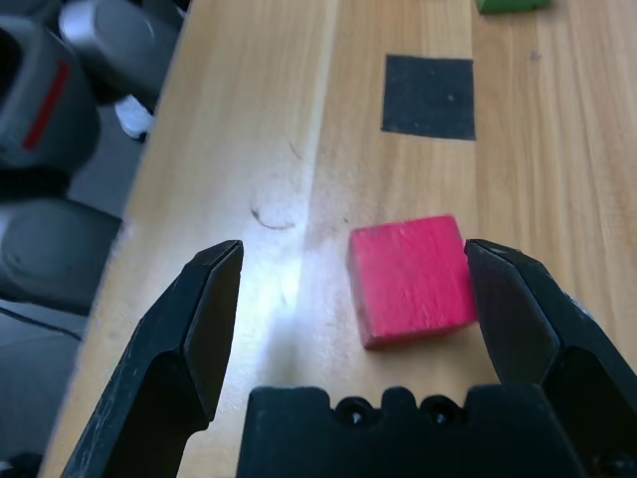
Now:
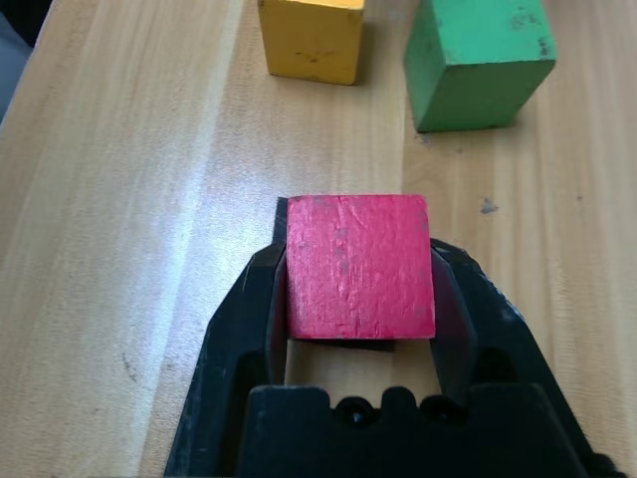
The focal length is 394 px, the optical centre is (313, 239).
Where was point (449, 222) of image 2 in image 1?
[508, 66]
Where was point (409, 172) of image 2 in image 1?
[476, 38]
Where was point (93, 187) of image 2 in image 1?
[260, 55]
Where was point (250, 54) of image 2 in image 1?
out of view
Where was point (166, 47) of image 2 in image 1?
out of view
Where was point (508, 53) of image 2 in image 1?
out of view
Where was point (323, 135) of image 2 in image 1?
[414, 19]
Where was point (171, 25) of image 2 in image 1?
out of view
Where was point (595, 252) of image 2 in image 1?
[616, 78]
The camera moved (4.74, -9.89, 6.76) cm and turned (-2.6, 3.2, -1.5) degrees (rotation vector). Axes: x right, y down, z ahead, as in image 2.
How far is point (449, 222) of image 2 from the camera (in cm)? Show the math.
In image 1: (508, 66)
Lens distortion: small
Without the rotation = (508, 66) rotated by (2.6, -3.2, 1.5) degrees = (490, 54)
Parallax in y = 54 − 222 = -168 px
Pixels from centre = 54 − 239 = -185 px
Depth = (focal length × move down − pixels from centre × move ahead) / parallax = (394 × (-9.89) − (-185) × 6.76) / (-168) = (-3896.66 − (-1250.6)) / (-168) = -2646.06 / (-168) = 15.8 cm
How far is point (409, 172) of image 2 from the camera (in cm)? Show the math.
In image 1: (476, 38)
Lens distortion: small
Without the rotation = (476, 38) rotated by (2.6, -3.2, 1.5) degrees = (460, 24)
Parallax in y = 24 − 172 = -148 px
Pixels from centre = 24 − 239 = -215 px
Depth = (focal length × move down − pixels from centre × move ahead) / parallax = (394 × (-9.89) − (-215) × 6.76) / (-148) = (-3896.66 − (-1453.4)) / (-148) = -2443.26 / (-148) = 16.5 cm
